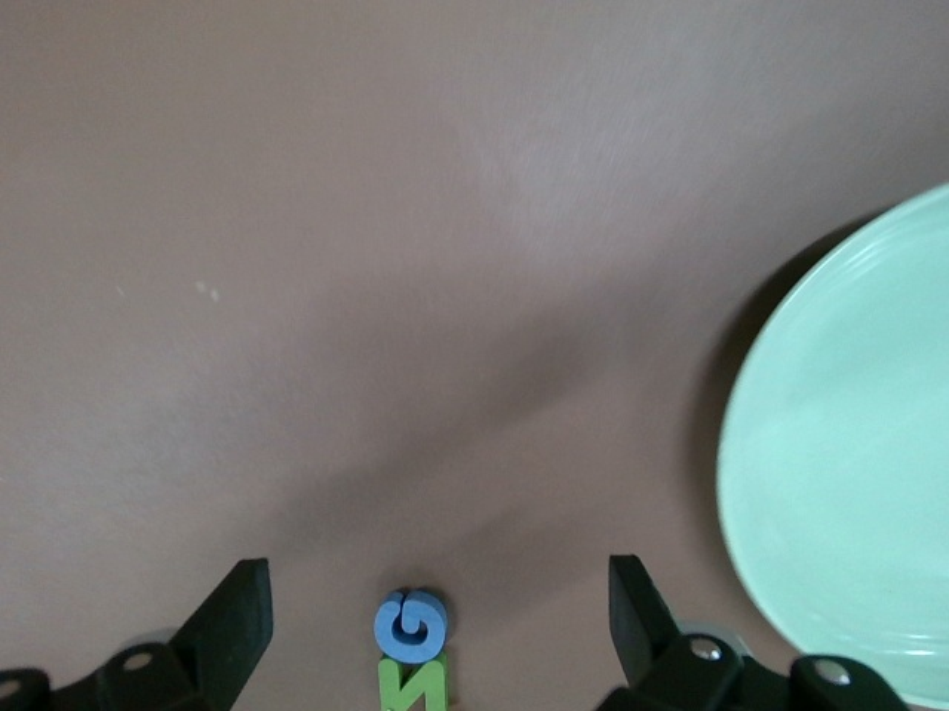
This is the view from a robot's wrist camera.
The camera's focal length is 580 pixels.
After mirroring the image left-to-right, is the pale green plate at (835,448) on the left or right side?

Left.

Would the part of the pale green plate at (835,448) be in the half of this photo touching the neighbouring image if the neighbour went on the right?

Yes.

